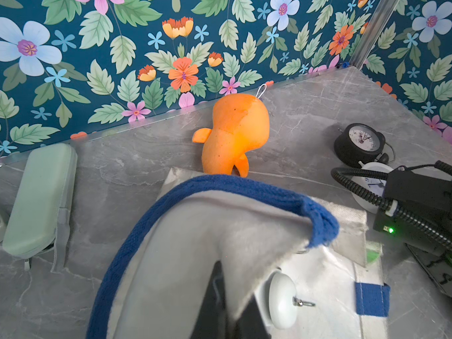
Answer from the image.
the pale green case span across: 8.5 centimetres
spatial distance the black alarm clock at 359,145 to the pale green case at 37,227: 57.8 centimetres
